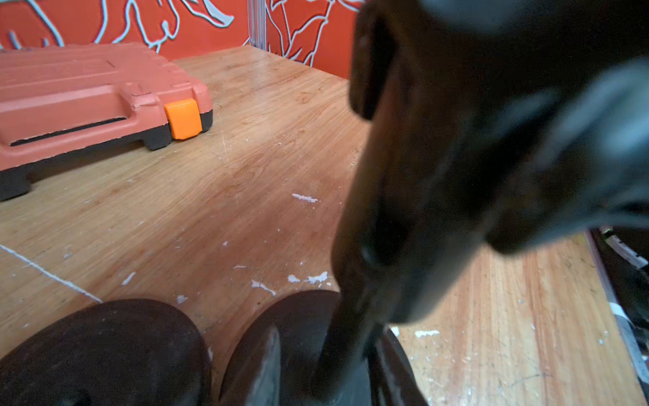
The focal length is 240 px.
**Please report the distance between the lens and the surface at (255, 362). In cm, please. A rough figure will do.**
7 centimeters

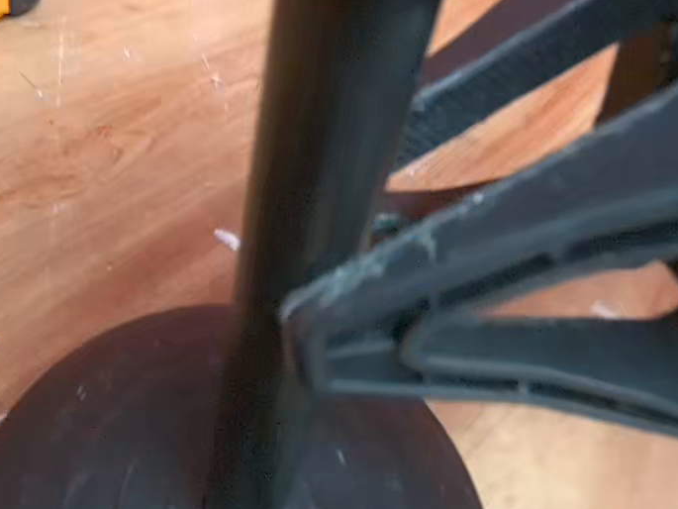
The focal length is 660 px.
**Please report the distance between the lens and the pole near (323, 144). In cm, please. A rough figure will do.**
7 centimeters

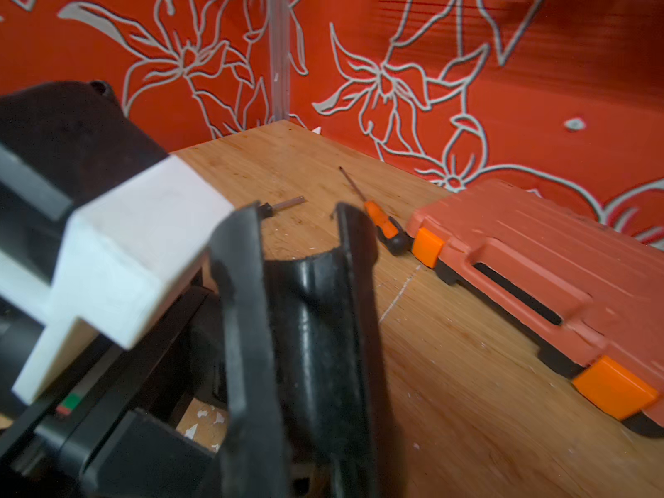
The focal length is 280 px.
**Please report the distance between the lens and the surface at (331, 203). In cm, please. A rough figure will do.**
48 centimeters

